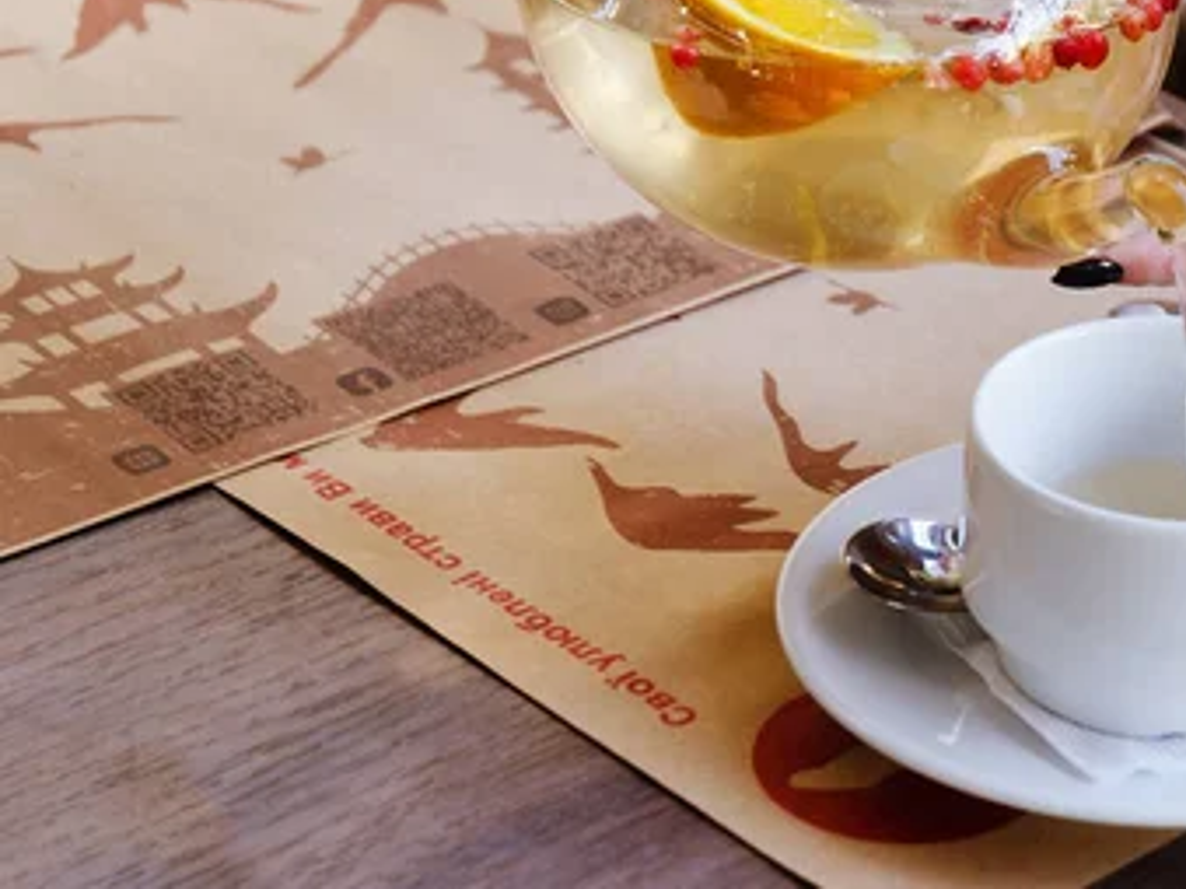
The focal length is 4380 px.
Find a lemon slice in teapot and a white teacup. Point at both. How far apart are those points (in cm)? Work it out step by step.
Lemon slice in teapot: at (771, 47), depth ≈ 93.0 cm
White teacup: at (1163, 572), depth ≈ 87.0 cm
Difference in the image plane ≈ 13.4 cm
Depth difference = 93.0 - 87.0 = 6.0 cm
Straight-line distance = √(difference in the image plane² + depth difference²) = √(13.4² + 6.0²) = 14.7 cm
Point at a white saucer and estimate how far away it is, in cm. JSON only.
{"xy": [1002, 747], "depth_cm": 89.6}
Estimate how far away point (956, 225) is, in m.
0.964
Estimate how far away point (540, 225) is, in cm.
111.8
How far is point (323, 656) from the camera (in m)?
0.939
